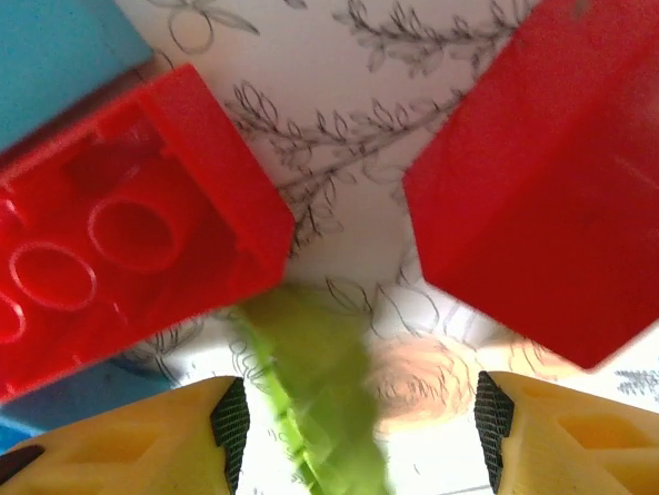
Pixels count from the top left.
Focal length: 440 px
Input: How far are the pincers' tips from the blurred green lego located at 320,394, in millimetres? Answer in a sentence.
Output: The blurred green lego located at 320,394 sits 9 mm from the gripper's fingertips.
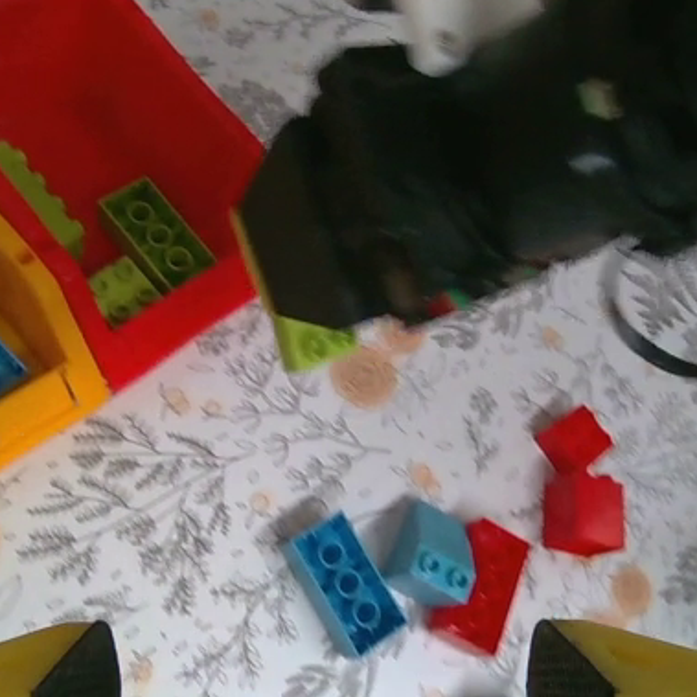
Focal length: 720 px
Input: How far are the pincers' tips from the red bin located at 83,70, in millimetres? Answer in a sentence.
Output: The red bin located at 83,70 sits 380 mm from the gripper's fingertips.
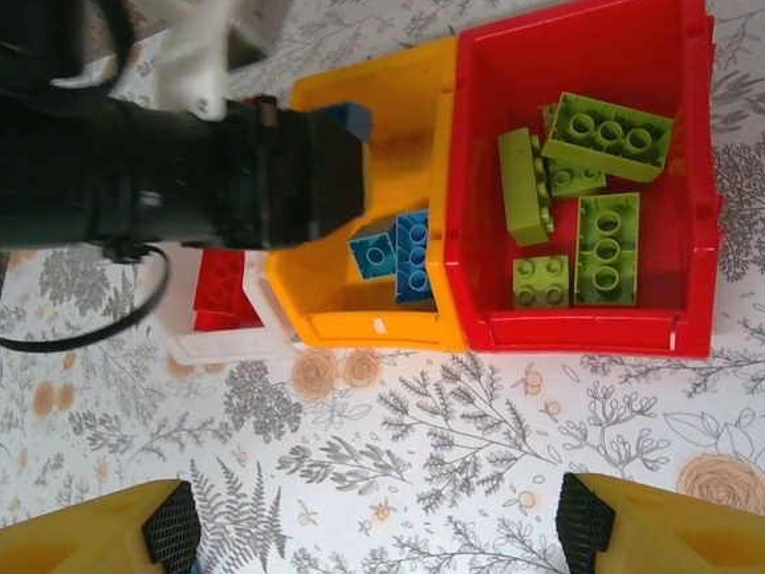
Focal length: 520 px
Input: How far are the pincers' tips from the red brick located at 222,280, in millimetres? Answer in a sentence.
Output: The red brick located at 222,280 sits 330 mm from the gripper's fingertips.
